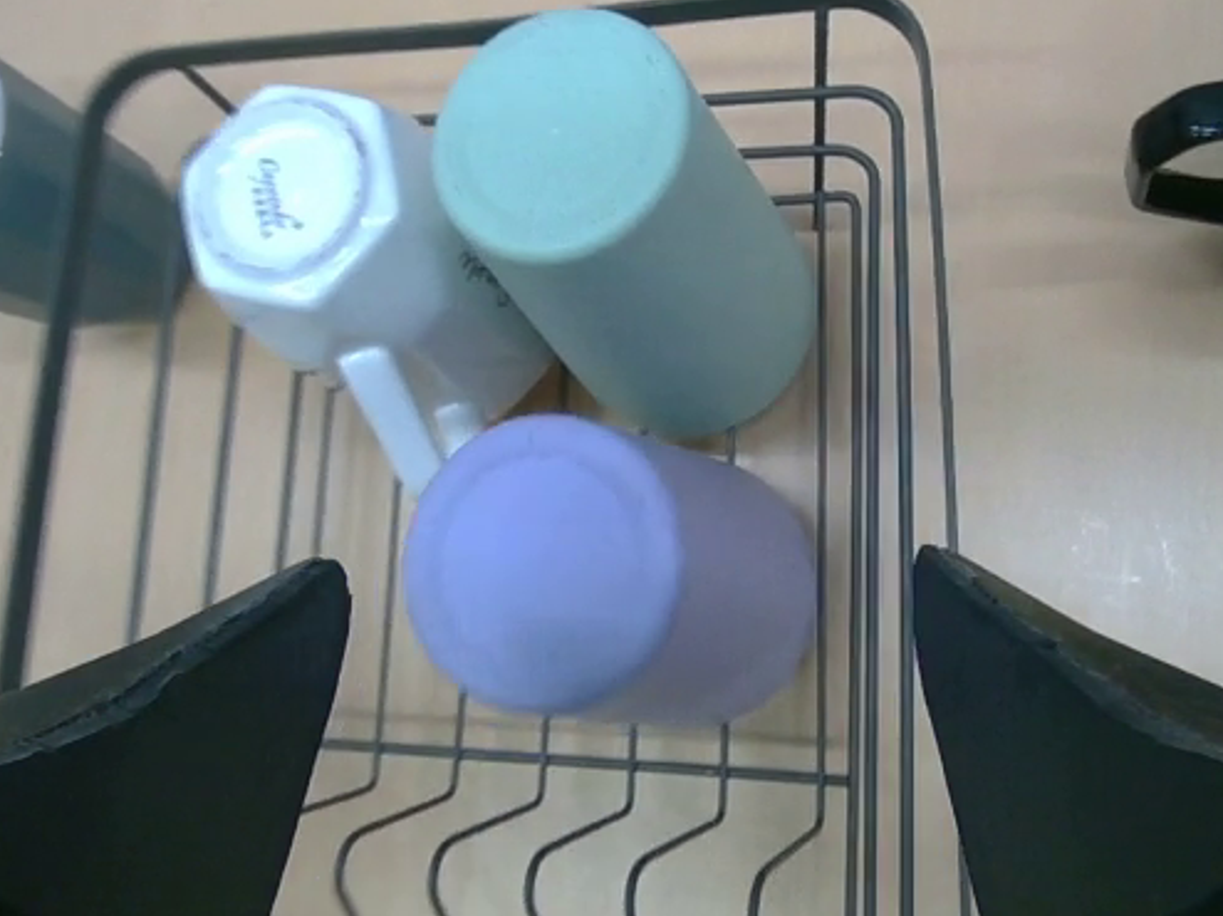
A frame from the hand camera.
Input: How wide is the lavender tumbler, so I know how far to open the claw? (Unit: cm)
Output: 5.7
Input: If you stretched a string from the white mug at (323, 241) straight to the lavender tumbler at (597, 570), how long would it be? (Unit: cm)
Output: 11.4
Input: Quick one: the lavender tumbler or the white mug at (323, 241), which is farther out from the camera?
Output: white mug
